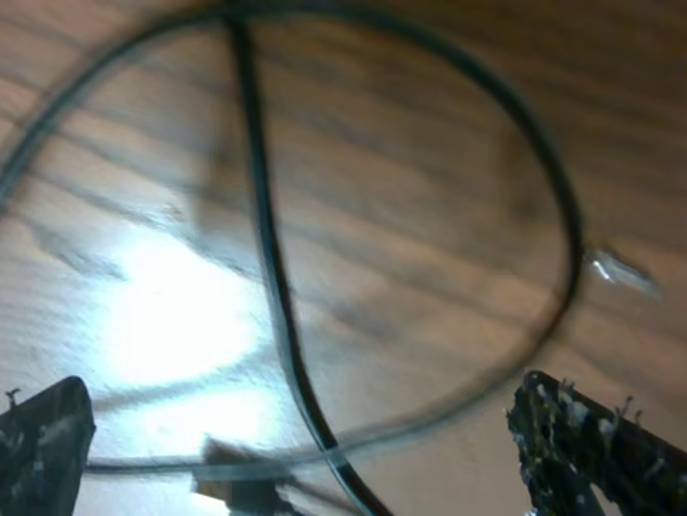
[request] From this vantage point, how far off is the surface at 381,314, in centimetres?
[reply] Roughly 14.7cm from the viewpoint.
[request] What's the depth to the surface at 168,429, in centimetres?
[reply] 15.5cm, roughly.
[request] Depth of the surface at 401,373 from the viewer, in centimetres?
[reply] It's 15.5cm away.
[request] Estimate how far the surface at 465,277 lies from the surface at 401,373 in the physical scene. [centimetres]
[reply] My estimate is 3.8cm.
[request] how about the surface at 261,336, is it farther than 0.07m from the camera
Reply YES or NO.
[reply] YES
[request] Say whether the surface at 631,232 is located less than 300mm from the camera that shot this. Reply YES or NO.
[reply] YES
